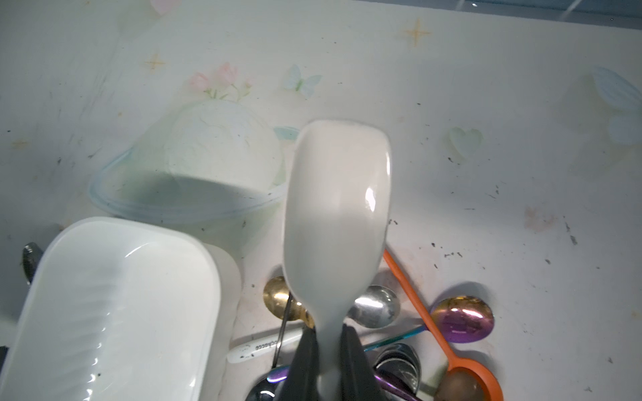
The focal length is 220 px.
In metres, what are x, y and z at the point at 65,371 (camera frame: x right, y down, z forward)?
(-0.249, 0.148, 0.216)

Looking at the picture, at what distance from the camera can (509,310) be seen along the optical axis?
21.8cm

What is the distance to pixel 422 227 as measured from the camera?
0.779 feet

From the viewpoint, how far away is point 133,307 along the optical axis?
246 mm

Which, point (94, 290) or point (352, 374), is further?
point (94, 290)

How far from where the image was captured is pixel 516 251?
22.7 centimetres

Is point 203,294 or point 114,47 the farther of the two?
point 114,47

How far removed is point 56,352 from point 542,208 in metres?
0.50

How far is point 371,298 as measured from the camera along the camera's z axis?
0.22 m

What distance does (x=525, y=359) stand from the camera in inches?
8.26

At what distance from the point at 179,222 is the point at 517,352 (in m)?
0.37

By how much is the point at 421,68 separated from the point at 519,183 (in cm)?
16.2

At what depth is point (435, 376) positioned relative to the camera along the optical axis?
0.699 feet

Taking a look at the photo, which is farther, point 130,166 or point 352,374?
point 130,166

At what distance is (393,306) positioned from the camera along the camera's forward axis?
22.3 cm

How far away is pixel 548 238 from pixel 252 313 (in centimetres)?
30.9

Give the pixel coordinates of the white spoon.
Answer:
(336, 208)

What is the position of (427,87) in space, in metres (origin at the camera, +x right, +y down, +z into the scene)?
(0.123, -0.130, 0.264)
